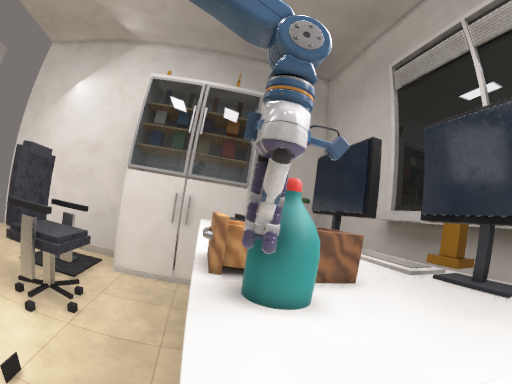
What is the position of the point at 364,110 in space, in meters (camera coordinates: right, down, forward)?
(1.195, -0.897, 2.452)

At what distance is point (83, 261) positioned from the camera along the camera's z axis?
83.63 inches

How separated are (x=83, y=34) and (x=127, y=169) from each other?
7.922 feet

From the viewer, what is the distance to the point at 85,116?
8.741 feet

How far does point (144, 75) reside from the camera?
285.6 cm

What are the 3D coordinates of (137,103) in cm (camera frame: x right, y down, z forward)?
(-153.9, -114.9, 282.9)

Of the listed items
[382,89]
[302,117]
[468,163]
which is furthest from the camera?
[382,89]

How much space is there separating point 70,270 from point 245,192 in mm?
1926

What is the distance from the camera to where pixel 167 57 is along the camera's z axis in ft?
9.61

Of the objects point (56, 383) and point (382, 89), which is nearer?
point (56, 383)

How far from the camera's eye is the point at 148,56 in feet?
9.42

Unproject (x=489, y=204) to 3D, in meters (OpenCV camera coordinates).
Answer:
(0.606, 0.032, 0.440)

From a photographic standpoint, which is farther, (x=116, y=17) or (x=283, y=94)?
(x=116, y=17)

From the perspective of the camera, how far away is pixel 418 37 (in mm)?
1581

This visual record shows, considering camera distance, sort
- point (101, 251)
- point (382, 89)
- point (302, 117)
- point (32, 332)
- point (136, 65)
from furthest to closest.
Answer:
1. point (136, 65)
2. point (101, 251)
3. point (382, 89)
4. point (32, 332)
5. point (302, 117)

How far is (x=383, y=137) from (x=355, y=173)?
3.947 ft

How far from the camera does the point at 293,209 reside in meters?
0.34

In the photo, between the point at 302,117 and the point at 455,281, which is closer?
the point at 302,117

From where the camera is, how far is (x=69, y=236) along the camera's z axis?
1.24m

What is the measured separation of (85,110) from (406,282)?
367.7cm

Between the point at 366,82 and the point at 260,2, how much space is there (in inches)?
107.38

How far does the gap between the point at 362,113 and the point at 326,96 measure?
3.494 feet

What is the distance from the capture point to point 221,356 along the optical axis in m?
0.17
